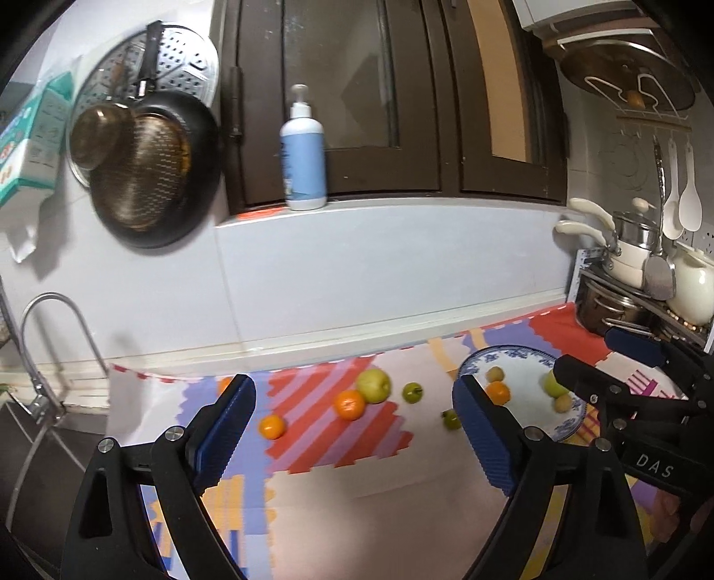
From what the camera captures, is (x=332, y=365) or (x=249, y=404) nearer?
(x=249, y=404)

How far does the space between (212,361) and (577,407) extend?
1.861 feet

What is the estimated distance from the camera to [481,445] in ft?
0.26

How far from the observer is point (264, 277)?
37.7 cm

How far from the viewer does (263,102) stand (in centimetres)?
32.4

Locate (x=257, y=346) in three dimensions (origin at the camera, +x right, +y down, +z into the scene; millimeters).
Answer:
(-155, 70, 420)

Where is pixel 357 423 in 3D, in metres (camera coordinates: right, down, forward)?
(0.005, 0.155, 0.331)

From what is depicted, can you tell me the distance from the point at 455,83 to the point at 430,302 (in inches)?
16.55

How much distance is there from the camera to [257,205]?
395mm

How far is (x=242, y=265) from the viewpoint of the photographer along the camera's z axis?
36.2 cm

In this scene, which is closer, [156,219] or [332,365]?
[156,219]

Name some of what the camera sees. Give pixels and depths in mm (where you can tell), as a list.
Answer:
- tap (49, 296)
- soap bottle (302, 151): 321 mm

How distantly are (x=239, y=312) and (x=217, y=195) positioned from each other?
178 mm

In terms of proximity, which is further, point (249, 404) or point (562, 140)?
point (562, 140)

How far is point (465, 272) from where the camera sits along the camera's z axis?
0.45 m

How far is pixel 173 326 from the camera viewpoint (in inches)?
14.69

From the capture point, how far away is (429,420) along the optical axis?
0.32 metres

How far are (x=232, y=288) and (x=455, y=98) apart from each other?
50.9 cm
